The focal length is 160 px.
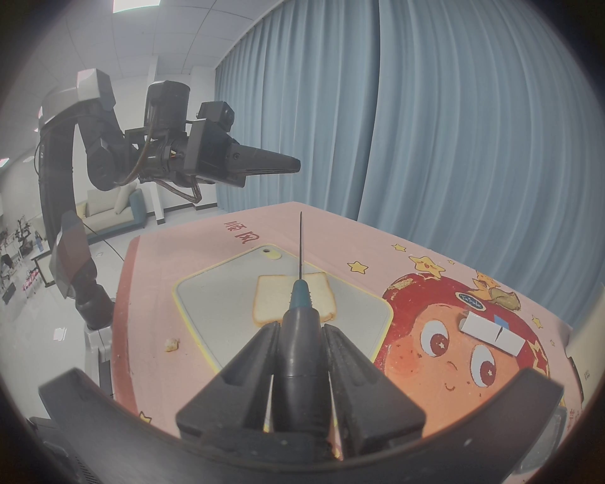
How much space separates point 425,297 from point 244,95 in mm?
2419

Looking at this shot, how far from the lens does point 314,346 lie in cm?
6.6

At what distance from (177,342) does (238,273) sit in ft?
0.429

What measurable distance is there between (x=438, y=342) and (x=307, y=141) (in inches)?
53.22

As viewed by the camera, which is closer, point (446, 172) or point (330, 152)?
point (446, 172)

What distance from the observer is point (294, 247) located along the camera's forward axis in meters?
0.329

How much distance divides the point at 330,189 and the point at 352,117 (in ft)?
1.586

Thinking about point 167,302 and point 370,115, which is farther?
point 370,115

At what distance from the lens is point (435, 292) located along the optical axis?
221mm

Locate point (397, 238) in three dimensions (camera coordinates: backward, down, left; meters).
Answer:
(-0.408, -0.010, -0.260)

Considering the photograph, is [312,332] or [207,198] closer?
[312,332]

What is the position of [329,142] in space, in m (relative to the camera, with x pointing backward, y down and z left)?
(-0.999, -0.675, -0.186)

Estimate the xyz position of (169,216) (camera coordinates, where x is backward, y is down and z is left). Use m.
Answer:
(-2.610, -0.489, 2.561)

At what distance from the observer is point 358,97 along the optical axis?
2.386 ft

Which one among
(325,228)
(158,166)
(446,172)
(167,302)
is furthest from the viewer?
(446,172)

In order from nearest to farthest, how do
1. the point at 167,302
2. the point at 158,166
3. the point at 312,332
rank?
the point at 312,332 < the point at 158,166 < the point at 167,302

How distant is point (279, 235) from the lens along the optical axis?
0.375 meters

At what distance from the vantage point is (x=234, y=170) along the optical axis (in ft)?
0.532

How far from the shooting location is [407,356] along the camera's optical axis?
5.23 inches

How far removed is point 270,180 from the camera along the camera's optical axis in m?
1.557

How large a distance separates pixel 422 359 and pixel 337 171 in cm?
106.5

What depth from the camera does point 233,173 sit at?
0.551ft

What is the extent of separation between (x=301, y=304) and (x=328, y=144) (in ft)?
3.846
